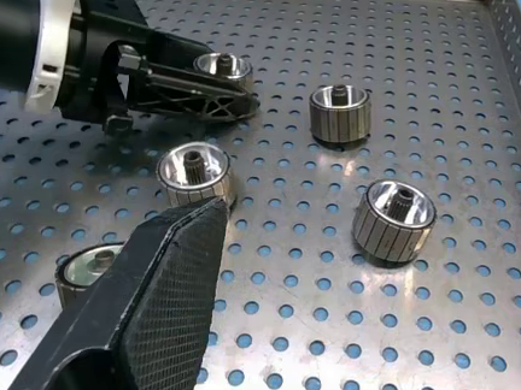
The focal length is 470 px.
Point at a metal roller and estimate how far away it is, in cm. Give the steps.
Position in the image: (393, 223)
Edges: (375, 256), (410, 185)
Size in the image = √((410 - 375)² + (256 - 185)²) = 79 px
True size ≈ 3.7 cm
Distance from the camera = focal length × true size / size in the image = 470 × 3.7 / 79 = 22.0 cm
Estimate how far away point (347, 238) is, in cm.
23.5
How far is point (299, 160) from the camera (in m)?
0.272
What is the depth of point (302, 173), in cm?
26.5
